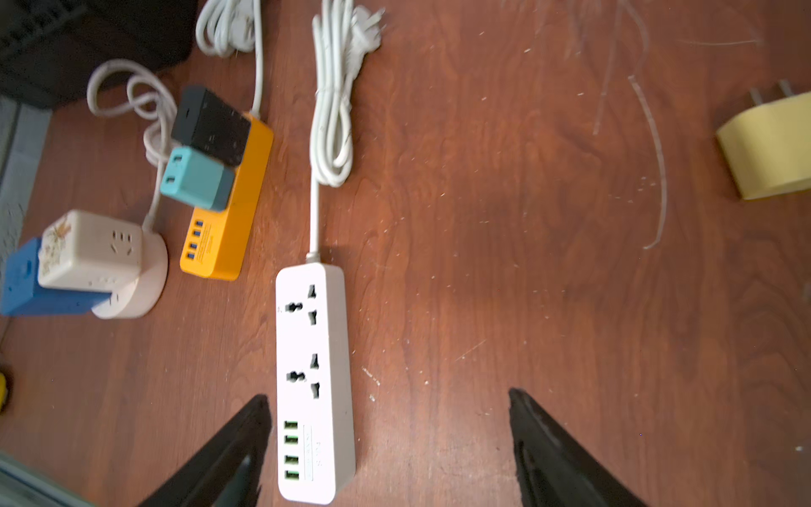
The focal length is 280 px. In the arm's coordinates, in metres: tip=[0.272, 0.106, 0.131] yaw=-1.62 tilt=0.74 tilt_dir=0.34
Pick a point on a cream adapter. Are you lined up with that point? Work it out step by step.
Cream adapter: pixel (87, 250)
Going straight down, the gripper lands at: (452, 360)
Error right in the image: about -0.320 m
Error up in the image: about 0.082 m
Image right, in the arm's axes = (cos(yaw), sin(yaw)) = (cos(-1.62), sin(-1.62)) = (-0.049, -0.999)
Image up, in the arm's axes = (-sin(yaw), cos(yaw)) = (0.999, -0.049)
Move = error right * image right + error up * image up = -0.320 * (-0.049, -0.999) + 0.082 * (0.999, -0.049) = (0.098, 0.316) m
Target = tip + move = (0.272, 0.106) + (0.098, 0.316) = (0.370, 0.422) m
Length of the move = sqrt(0.098^2 + 0.316^2) = 0.331 m
Lined up (within 0.02 m)? 0.331 >= 0.02, so no
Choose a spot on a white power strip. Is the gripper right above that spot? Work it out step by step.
White power strip: pixel (314, 351)
Going straight down, the gripper lands at: (452, 360)
Error right in the image: about -0.100 m
Error up in the image: about 0.004 m
Image right, in the arm's axes = (cos(yaw), sin(yaw)) = (cos(-1.62), sin(-1.62)) = (-0.049, -0.999)
Image up, in the arm's axes = (-sin(yaw), cos(yaw)) = (0.999, -0.049)
Move = error right * image right + error up * image up = -0.100 * (-0.049, -0.999) + 0.004 * (0.999, -0.049) = (0.009, 0.100) m
Target = tip + move = (0.272, 0.106) + (0.009, 0.100) = (0.281, 0.206) m
Length of the move = sqrt(0.009^2 + 0.100^2) = 0.100 m
Lined up (within 0.02 m)? 0.100 >= 0.02, so no
